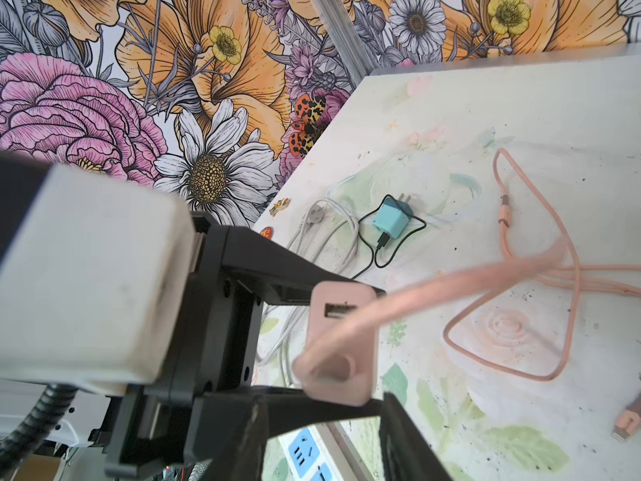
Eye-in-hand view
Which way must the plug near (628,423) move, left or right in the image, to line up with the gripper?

left

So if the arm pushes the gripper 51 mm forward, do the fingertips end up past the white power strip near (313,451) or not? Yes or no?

no

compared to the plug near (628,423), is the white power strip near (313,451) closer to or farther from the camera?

farther

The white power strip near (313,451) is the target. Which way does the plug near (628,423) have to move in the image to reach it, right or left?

left

